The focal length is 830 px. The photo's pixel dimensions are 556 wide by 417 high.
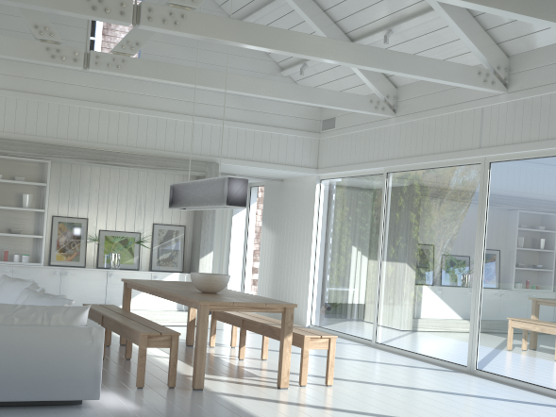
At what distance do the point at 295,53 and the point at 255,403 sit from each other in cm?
330

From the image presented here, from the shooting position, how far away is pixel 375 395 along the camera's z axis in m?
7.28

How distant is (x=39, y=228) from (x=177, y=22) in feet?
18.0

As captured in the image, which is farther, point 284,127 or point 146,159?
point 284,127

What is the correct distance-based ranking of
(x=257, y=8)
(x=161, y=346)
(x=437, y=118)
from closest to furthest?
(x=161, y=346)
(x=437, y=118)
(x=257, y=8)

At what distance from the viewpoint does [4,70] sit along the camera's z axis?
11.3m

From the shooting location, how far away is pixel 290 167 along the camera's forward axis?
12889 mm

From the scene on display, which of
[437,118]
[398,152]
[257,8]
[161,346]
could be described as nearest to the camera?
[161,346]

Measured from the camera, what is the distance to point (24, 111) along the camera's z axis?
1141cm

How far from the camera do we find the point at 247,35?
25.3 ft

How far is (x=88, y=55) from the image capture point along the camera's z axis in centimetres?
951

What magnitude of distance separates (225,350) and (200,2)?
412cm

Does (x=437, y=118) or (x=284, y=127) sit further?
(x=284, y=127)

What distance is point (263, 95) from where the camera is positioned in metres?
10.3

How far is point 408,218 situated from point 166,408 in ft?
17.0

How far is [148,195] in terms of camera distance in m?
12.4

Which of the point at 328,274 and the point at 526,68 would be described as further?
the point at 328,274

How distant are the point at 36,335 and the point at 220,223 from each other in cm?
796

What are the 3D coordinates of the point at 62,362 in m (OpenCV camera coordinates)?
(-1.53, 1.10, 5.99)

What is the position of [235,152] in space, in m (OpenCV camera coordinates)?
(-0.63, -0.84, 12.57)

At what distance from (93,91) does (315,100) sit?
326cm

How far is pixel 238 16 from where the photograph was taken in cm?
1238

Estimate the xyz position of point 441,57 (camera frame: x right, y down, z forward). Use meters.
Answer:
(1.92, -1.78, 9.76)
